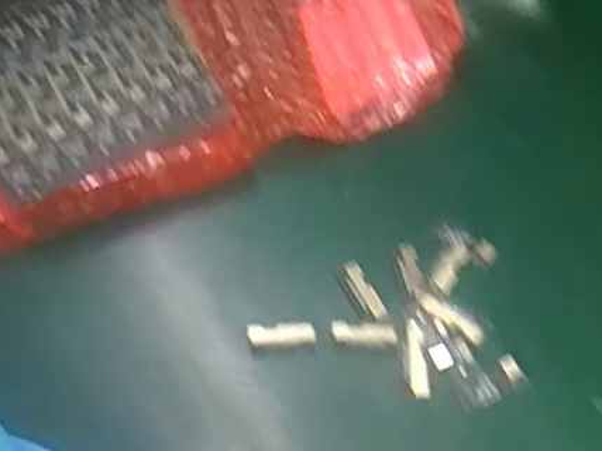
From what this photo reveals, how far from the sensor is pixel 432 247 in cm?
31.1

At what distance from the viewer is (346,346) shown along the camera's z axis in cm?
29.6

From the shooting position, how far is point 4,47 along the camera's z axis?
0.354m

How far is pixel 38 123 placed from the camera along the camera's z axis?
12.91 inches

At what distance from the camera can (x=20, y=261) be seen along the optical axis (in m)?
0.331

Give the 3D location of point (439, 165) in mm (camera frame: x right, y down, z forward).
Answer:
(57, -25, 327)

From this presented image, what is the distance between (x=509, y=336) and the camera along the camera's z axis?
293mm

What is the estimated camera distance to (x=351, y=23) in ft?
1.206

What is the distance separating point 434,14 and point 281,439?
19.4cm

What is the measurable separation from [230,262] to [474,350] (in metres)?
0.101

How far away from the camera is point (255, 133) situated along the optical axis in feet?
1.090

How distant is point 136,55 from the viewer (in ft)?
1.134

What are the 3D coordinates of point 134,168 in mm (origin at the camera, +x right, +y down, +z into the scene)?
(-66, -23, 318)

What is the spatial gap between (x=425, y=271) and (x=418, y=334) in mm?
26

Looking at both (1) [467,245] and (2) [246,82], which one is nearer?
(1) [467,245]

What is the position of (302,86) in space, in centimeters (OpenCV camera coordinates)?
(0.1, -6.2, 35.2)

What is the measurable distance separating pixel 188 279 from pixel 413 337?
0.092 m

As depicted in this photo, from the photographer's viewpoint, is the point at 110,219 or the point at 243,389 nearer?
the point at 243,389

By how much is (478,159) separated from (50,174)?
6.85 inches

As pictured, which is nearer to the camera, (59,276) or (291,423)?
(291,423)

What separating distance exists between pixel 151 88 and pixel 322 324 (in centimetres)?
12.3
